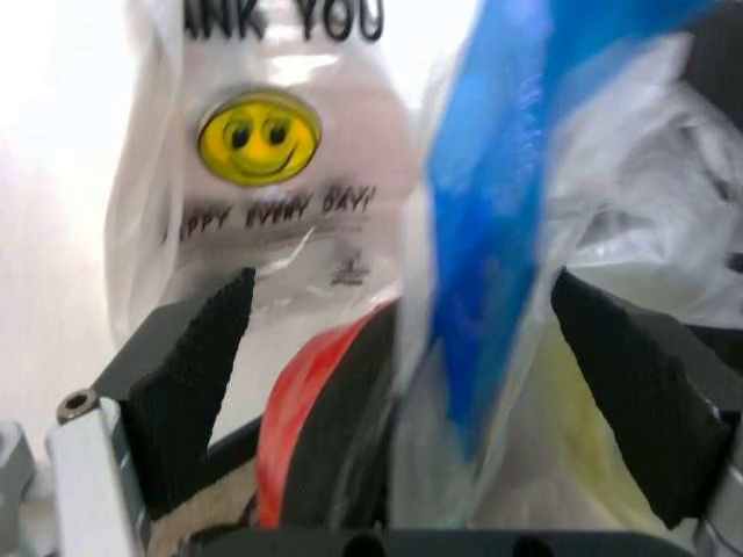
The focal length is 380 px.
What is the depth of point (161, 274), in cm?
33.7
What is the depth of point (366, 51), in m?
0.337
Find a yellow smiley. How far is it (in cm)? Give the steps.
Position in the image: (259, 139)
Edge pixels: (199, 138), (319, 138)
Span in the image = 319 - 199 = 120 px
Real span ~ 10.9 cm
Depth = focal length * real span / span in the image = 380 * 10.9 / 120 = 34.5 cm
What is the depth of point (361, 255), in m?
0.436
